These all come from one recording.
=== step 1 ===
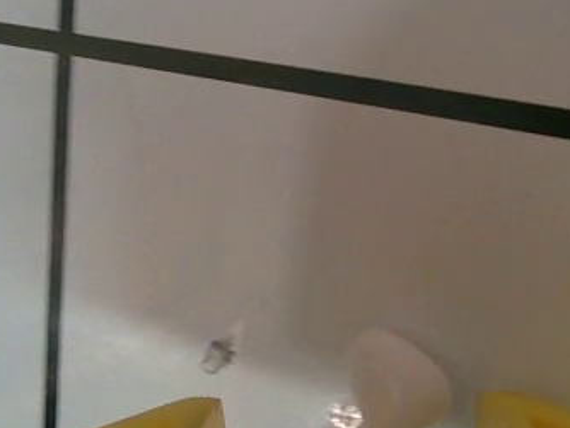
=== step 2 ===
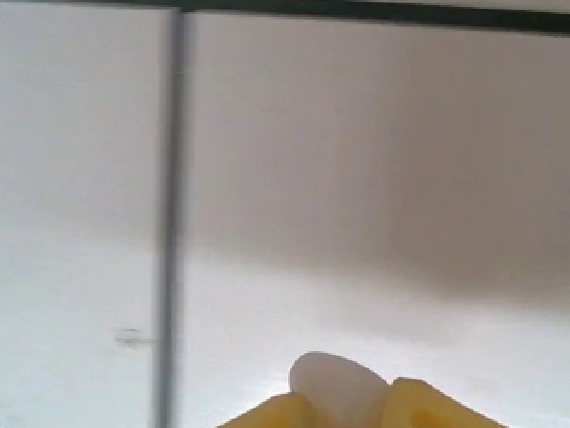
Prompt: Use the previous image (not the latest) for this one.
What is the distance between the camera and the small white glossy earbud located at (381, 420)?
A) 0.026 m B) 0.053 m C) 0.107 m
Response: C

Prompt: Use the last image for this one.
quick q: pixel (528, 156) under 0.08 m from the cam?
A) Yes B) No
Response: B

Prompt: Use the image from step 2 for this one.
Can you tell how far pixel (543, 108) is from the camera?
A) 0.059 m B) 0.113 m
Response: B

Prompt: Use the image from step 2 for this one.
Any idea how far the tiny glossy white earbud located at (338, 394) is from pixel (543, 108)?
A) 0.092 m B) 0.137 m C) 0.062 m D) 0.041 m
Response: C

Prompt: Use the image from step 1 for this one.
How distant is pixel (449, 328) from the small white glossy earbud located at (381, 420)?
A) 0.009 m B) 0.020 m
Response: B

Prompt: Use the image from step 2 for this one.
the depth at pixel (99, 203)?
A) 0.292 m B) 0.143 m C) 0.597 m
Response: B

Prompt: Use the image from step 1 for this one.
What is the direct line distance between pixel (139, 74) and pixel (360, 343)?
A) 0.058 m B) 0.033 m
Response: A

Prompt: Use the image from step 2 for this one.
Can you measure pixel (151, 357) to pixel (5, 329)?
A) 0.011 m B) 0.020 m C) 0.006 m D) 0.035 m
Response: D

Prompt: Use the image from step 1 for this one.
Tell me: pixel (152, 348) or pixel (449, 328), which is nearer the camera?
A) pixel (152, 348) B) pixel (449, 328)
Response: B

